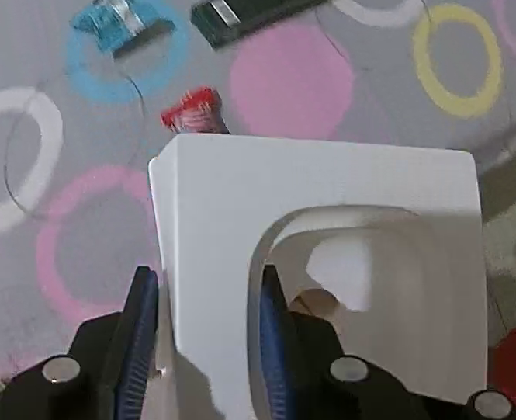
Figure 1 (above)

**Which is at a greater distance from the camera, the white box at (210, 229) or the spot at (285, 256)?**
spot at (285, 256)

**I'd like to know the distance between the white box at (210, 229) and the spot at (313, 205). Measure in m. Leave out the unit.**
0.026

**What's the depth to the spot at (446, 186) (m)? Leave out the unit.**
0.129

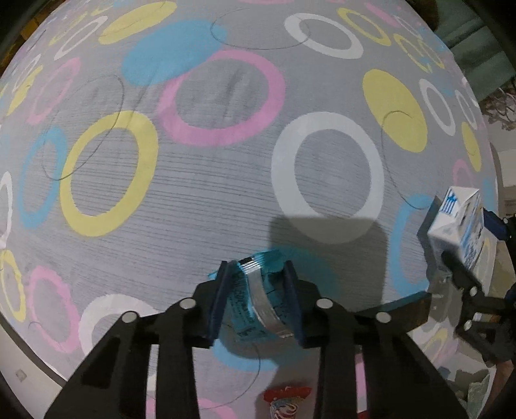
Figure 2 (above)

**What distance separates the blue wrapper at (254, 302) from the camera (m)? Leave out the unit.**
0.105

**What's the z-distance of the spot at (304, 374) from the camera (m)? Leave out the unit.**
0.129

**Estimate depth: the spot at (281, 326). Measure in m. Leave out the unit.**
0.100

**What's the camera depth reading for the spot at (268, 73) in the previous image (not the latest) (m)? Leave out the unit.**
0.344

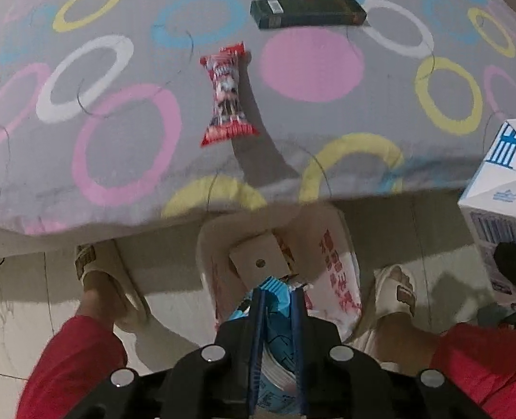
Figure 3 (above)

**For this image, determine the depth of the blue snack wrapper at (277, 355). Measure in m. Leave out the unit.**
0.101

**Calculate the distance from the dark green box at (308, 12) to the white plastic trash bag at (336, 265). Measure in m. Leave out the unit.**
0.383

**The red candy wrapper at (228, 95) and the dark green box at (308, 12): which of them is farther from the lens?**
dark green box

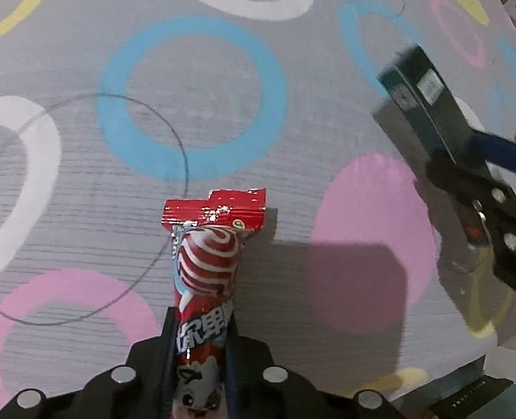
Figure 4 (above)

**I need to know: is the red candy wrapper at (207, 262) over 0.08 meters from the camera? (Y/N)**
Y.

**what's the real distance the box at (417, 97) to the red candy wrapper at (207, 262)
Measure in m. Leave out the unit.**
0.136

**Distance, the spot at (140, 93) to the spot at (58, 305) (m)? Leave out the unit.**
0.111

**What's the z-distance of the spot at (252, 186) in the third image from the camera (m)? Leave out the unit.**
0.231

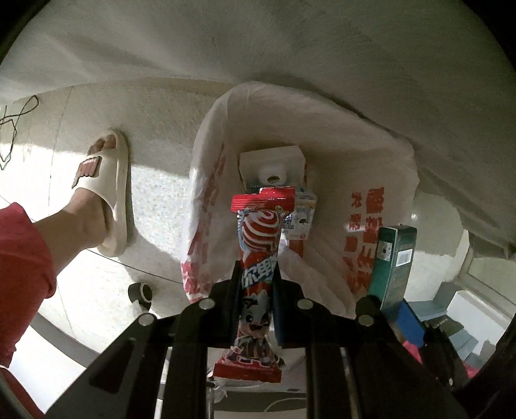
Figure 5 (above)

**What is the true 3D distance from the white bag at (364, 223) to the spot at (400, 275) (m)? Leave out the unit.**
0.147

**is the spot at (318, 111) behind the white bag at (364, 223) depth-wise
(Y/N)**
N.

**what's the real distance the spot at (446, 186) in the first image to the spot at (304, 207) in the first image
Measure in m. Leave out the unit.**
0.046

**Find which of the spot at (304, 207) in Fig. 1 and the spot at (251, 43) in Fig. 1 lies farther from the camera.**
spot at (251, 43) in Fig. 1

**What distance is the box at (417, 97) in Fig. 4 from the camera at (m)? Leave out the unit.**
0.141

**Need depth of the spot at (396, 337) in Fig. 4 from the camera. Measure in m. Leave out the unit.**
0.169

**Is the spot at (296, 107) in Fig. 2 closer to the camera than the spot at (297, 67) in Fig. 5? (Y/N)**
N.

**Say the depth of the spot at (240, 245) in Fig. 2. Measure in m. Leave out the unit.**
0.129

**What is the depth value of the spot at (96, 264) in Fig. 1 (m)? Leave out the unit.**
0.300

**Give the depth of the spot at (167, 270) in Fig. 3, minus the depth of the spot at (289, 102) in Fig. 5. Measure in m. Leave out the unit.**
0.492

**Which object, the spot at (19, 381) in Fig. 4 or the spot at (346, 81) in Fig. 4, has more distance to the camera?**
spot at (346, 81) in Fig. 4

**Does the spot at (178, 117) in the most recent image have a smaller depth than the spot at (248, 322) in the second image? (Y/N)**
N.

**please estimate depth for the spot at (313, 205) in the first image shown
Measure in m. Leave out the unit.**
0.114

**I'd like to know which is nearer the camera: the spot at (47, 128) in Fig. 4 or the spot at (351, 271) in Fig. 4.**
spot at (47, 128) in Fig. 4

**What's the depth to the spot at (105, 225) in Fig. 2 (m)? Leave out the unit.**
0.116

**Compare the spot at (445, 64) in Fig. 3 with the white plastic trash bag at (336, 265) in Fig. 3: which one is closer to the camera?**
spot at (445, 64) in Fig. 3

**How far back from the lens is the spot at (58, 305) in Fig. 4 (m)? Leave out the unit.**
0.112

